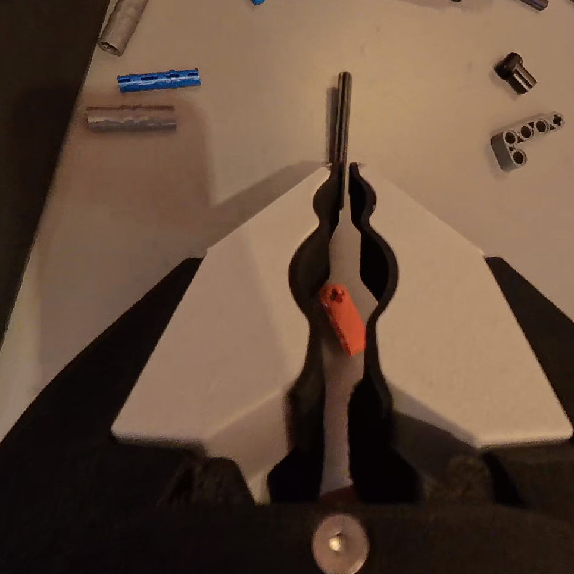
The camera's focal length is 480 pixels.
(1) Are the camera and the spot at [473, 552] more than 0.1 meters apart?
1: No
2: Yes
Solution: 1: No
(2) Are the camera and the spot at [518, 437] more than 0.1 meters apart?
1: No
2: Yes
Solution: 1: No
(3) Are the camera and the spot at [428, 153] more than 0.09 meters apart?
1: No
2: Yes
Solution: 2: Yes
(4) Are the camera and the spot at [534, 420] more than 0.1 meters apart?
1: Yes
2: No
Solution: 2: No
(5) Are the camera and the spot at [214, 87] more than 0.37 meters apart?
1: Yes
2: No
Solution: 2: No
(6) Are the camera and the spot at [296, 300] more than 0.2 meters apart?
1: No
2: Yes
Solution: 1: No
(7) Tell me the distance between the camera and the spot at [451, 33].
1: 0.090 meters
2: 0.171 meters
3: 0.323 meters
4: 0.611 meters
Solution: 2: 0.171 meters
